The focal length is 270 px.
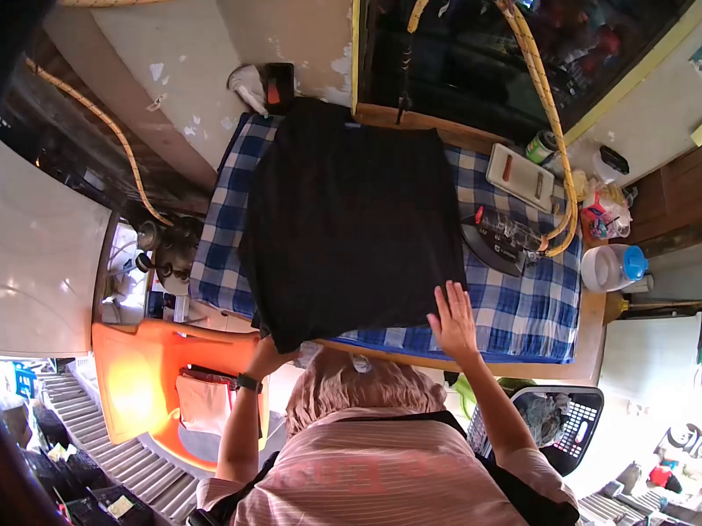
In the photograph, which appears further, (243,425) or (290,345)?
(290,345)

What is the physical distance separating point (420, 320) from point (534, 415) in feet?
2.325

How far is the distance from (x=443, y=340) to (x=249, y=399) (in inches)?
15.36

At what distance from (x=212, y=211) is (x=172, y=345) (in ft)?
1.863

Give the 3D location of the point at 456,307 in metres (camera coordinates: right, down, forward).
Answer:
(0.208, 0.091, 0.504)

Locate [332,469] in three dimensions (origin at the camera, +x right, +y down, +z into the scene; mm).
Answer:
(-24, 193, 199)

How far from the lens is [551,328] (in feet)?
1.770

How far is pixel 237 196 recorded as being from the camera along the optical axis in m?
0.620

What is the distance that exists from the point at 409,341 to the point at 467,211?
0.338 metres

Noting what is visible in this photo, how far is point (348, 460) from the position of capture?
20.7 centimetres

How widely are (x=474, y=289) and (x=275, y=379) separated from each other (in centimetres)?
126.0

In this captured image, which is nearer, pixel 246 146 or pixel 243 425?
pixel 243 425

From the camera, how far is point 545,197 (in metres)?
0.586

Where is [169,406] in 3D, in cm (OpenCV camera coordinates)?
(-76.3, 58.4, 80.4)

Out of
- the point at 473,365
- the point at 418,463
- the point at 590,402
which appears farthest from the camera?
the point at 590,402

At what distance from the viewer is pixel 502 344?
0.550 meters

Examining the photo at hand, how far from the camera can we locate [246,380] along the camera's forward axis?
1.527 feet

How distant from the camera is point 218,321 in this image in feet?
4.383

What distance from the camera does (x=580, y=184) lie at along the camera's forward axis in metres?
0.532

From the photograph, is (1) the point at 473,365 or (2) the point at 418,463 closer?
(2) the point at 418,463

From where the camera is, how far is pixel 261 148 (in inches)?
24.94

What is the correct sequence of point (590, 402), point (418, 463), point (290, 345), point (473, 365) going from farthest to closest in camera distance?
point (590, 402)
point (290, 345)
point (473, 365)
point (418, 463)

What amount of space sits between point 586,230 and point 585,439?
84.7 cm
